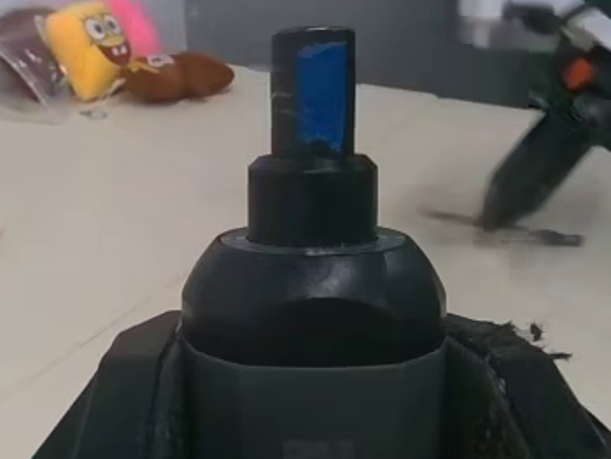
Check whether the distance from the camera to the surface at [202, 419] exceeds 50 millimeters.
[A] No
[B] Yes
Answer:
[B] Yes
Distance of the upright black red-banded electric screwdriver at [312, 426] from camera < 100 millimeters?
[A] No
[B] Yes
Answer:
[B] Yes
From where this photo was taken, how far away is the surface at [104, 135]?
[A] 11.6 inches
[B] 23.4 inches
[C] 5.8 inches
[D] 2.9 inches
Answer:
[B] 23.4 inches
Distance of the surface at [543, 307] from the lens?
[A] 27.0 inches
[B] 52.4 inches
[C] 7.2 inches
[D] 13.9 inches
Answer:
[D] 13.9 inches
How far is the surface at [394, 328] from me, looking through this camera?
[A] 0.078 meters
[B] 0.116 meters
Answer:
[A] 0.078 meters
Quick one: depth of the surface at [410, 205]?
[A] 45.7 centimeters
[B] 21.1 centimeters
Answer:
[A] 45.7 centimeters
